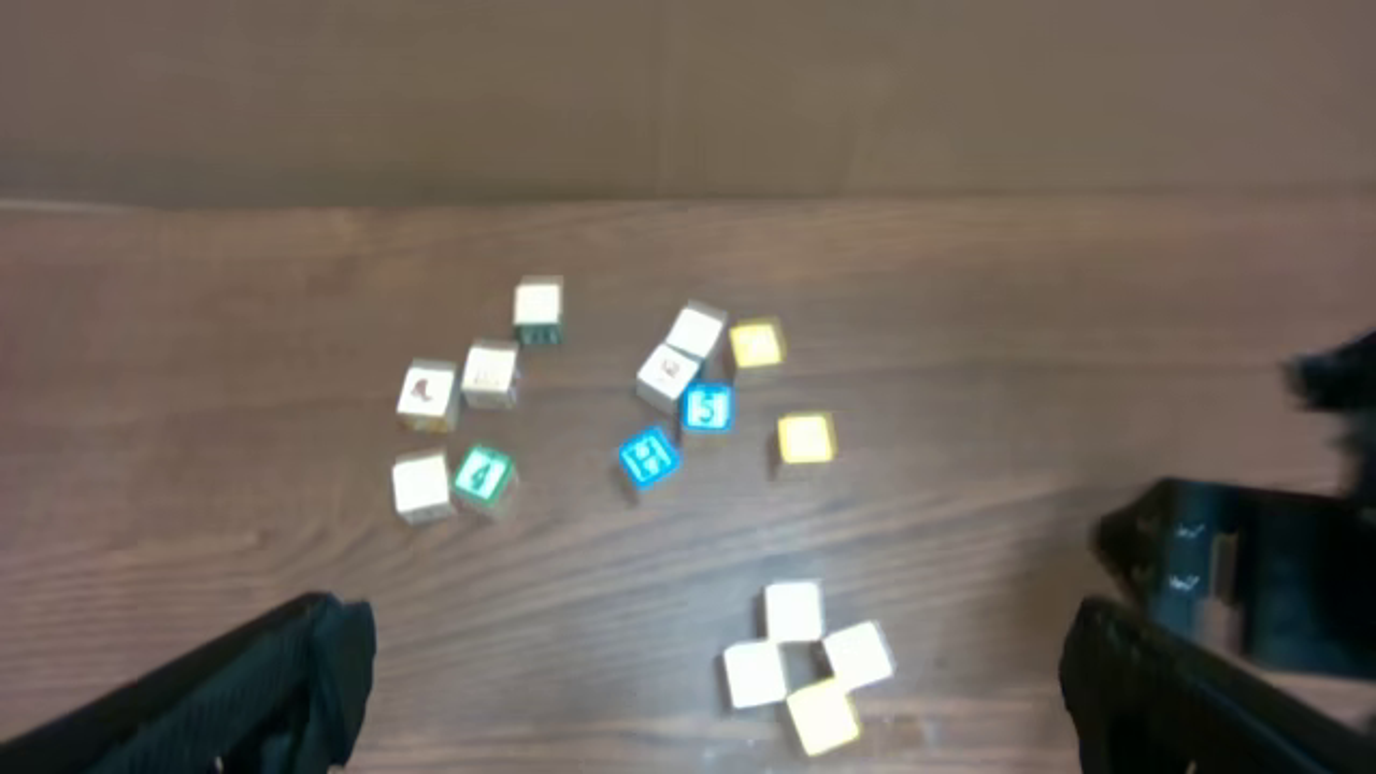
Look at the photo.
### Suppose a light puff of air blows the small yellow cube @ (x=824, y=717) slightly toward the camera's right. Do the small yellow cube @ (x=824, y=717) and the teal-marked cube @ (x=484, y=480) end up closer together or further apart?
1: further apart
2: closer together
1

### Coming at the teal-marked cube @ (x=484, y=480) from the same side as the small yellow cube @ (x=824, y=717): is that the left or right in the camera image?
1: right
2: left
1

